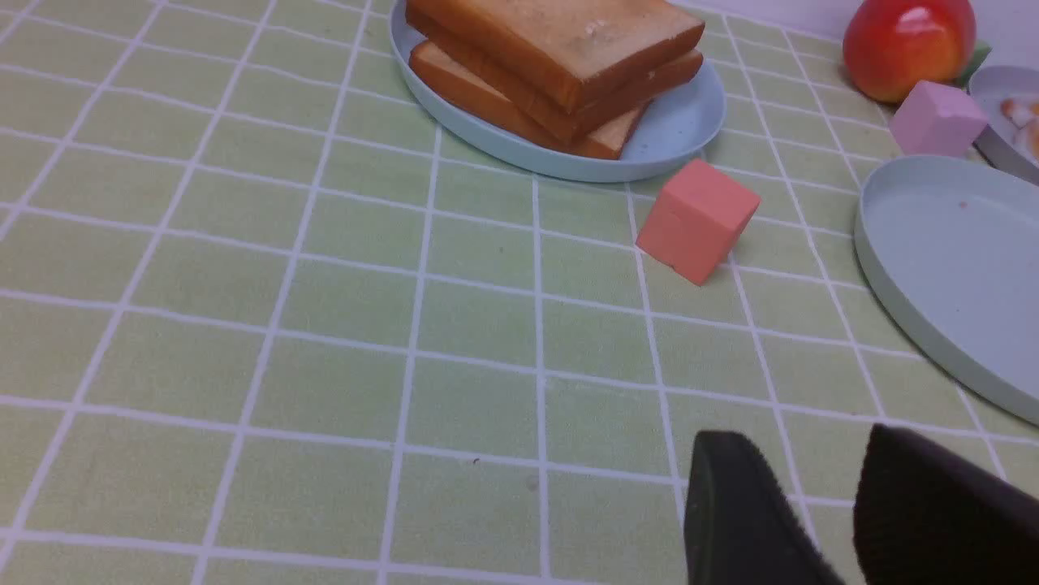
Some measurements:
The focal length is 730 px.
> Would the salmon cube make it through a 60 mm-wide passage? (yes/no)
Yes
> Could you estimate how far the salmon cube is from the camera? No need to be exact.
321 mm
